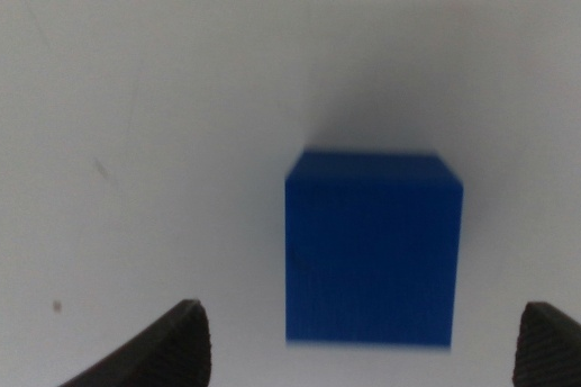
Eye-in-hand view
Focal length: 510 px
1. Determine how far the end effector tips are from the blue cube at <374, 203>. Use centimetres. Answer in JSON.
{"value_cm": 3.9}
